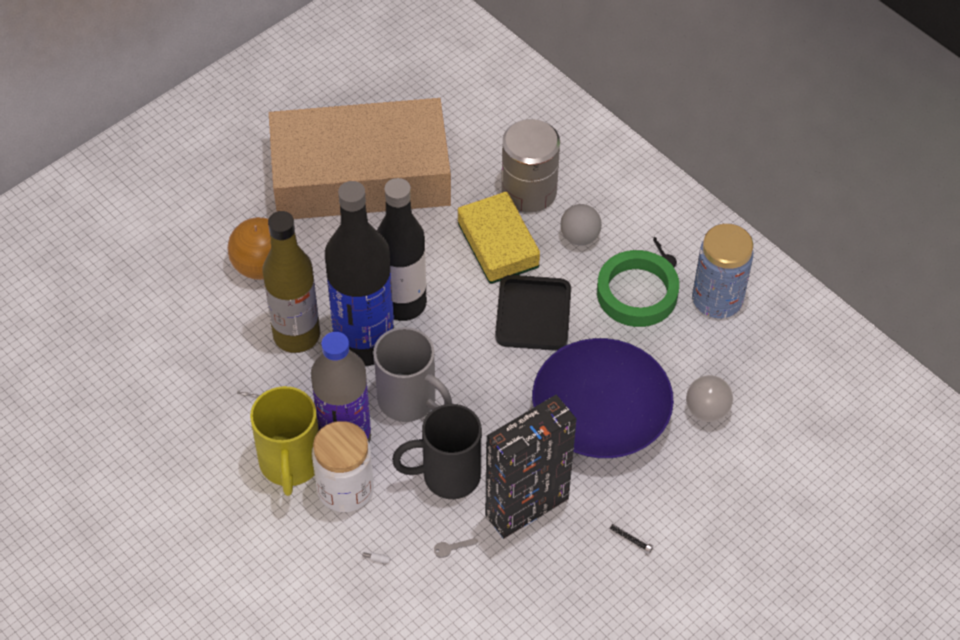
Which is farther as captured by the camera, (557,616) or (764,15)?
(764,15)

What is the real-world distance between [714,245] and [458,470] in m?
0.423

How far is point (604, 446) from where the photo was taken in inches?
86.18

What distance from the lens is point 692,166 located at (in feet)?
10.900

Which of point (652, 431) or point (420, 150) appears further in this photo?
point (420, 150)

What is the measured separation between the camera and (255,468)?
7.141 ft

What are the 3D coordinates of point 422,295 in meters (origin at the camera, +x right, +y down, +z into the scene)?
(-0.072, -0.031, 2.276)

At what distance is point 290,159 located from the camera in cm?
235.6

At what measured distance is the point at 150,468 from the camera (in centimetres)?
217.6

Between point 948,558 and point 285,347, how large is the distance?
83.5 cm

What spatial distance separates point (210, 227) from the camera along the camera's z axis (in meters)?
2.380

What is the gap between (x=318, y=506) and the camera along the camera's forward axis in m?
2.148

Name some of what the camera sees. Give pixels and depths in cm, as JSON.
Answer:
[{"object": "sponge", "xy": [498, 237], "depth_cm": 233.0}, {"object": "bottle", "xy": [290, 288], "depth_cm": 215.6}]

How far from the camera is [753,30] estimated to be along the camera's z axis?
351.4 centimetres

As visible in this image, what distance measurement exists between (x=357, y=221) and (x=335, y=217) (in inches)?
13.41

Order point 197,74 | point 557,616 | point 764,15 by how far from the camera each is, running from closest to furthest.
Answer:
point 557,616
point 197,74
point 764,15

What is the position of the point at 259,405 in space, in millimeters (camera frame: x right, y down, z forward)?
(-256, 99, 2119)

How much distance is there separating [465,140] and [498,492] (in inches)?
23.73
